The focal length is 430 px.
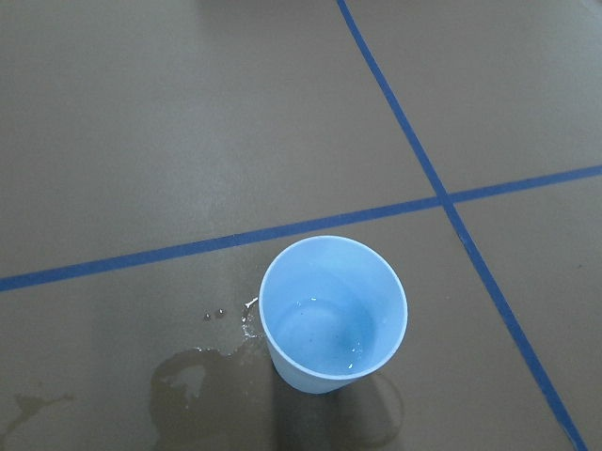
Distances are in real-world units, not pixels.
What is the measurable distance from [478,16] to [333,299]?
428 millimetres

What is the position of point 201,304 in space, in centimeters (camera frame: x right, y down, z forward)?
(-6.8, 5.6, 29.8)

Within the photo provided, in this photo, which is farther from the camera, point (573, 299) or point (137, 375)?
point (573, 299)

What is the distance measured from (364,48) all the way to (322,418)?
372mm

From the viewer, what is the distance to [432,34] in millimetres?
493

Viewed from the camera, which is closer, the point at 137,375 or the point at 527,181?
the point at 137,375

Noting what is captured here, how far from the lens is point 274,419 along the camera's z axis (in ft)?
0.867

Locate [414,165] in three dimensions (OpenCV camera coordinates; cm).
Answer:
(10.0, -5.2, 38.6)

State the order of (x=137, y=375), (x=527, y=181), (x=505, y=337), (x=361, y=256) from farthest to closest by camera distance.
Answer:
(x=527, y=181) → (x=505, y=337) → (x=137, y=375) → (x=361, y=256)

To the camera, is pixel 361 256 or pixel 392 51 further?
pixel 392 51

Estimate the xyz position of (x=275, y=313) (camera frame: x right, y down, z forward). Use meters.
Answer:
(-0.016, 0.055, 0.267)

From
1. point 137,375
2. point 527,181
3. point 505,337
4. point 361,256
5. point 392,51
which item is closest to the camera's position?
point 361,256

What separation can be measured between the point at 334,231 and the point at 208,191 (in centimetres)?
10.6

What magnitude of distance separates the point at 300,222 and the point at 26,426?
0.715 ft

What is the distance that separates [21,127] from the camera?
0.363 m

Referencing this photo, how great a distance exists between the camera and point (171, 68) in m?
0.419

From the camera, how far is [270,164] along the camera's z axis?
1.210 feet

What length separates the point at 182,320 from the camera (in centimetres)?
29.0

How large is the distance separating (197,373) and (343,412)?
0.313ft

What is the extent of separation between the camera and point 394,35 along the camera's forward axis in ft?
1.588

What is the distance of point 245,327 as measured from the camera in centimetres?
29.3

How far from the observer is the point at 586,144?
425 mm

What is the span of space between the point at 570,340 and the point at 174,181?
0.322 meters
